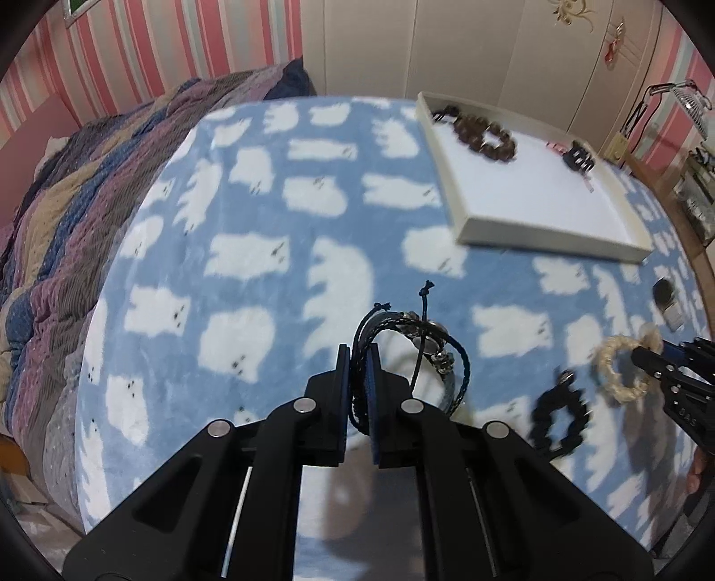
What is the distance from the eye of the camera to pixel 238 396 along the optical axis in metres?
0.16

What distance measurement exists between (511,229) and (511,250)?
32 millimetres

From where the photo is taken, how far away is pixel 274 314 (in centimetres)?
18.9

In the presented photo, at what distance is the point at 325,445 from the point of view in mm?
61

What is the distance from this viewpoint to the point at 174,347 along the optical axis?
0.17 meters

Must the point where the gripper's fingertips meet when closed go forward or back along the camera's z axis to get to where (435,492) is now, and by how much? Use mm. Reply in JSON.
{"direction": "back", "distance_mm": 88}

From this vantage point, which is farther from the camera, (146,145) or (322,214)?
(146,145)

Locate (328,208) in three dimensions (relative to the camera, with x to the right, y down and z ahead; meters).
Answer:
(-0.026, -0.067, 0.235)

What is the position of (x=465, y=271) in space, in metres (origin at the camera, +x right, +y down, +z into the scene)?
(0.089, -0.012, 0.215)

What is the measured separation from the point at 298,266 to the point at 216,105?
994mm

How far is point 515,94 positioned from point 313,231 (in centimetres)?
118.3

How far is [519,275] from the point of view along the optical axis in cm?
21.6

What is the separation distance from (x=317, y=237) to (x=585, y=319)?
0.27 meters

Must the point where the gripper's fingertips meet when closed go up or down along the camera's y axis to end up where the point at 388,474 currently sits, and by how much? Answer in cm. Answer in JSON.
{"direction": "down", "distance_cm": 8.4}

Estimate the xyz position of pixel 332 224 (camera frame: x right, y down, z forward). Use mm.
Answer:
(-21, -52, 228)

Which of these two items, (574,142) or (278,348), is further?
(574,142)

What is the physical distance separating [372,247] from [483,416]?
0.506ft

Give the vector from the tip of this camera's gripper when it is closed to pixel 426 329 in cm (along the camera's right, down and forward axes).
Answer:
(3.6, -1.2, 0.7)

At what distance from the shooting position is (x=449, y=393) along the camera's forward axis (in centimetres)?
16.4

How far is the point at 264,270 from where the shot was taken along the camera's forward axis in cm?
20.5

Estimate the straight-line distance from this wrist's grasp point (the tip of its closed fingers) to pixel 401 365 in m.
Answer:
0.06

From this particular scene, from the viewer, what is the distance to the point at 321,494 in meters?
0.13

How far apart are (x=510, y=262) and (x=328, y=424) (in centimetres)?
22.0

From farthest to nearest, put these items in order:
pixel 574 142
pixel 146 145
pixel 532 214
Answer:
pixel 146 145, pixel 574 142, pixel 532 214

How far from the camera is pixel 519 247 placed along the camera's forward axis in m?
0.23

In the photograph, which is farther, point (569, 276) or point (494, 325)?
point (569, 276)

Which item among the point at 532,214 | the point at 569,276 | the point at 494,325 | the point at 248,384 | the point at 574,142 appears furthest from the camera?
the point at 574,142
